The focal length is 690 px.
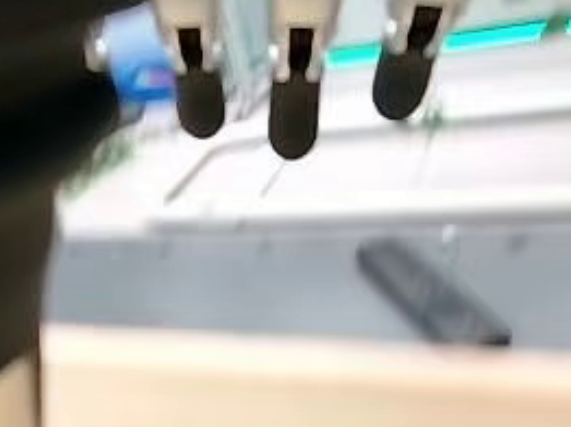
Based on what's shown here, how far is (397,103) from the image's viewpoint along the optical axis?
0.18 metres

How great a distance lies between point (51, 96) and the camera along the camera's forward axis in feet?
0.20

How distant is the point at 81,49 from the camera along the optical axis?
0.06m

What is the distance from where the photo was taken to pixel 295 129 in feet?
0.60

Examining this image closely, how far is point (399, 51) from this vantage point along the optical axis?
16.7 centimetres

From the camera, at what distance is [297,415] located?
24.9 cm
